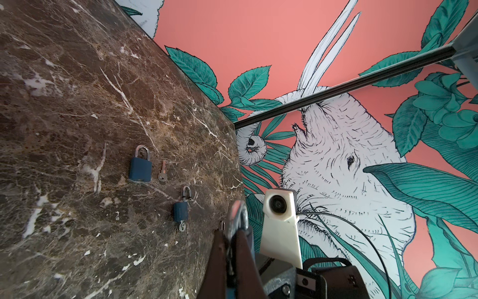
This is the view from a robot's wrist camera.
[request] If this image is rotated 90 degrees counterclockwise, would the larger blue padlock at (140, 169) end up below or above the gripper?
[reply] Below.
[request] Shifting the gripper to the camera's left: is that moving closer to the loose key at (162, 174)?
[reply] Yes.
[request] Suppose the image is mirrored so that its top and bottom trade places. Is the larger blue padlock at (140, 169) then on the left or right side?
[reply] Left.
